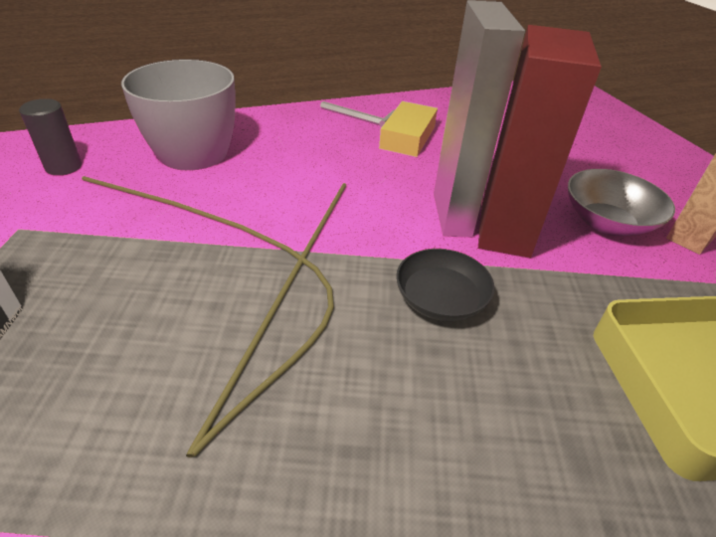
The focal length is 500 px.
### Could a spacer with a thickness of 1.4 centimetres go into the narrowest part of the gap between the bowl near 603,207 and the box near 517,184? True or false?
true

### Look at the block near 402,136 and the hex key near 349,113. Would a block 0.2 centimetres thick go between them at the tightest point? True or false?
true

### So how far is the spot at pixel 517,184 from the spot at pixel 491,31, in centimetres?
10.5

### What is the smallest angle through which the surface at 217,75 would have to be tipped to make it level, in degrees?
88

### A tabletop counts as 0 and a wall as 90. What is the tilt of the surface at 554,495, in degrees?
0

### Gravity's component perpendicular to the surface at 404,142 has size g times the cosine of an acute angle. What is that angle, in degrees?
90

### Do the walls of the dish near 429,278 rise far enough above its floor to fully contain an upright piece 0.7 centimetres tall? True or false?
true

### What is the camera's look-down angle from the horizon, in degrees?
42

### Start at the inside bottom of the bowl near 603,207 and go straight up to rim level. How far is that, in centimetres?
2.4

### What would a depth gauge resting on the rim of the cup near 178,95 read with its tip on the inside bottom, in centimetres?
7.1

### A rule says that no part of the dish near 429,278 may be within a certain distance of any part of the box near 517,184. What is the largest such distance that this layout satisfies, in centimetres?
3.2

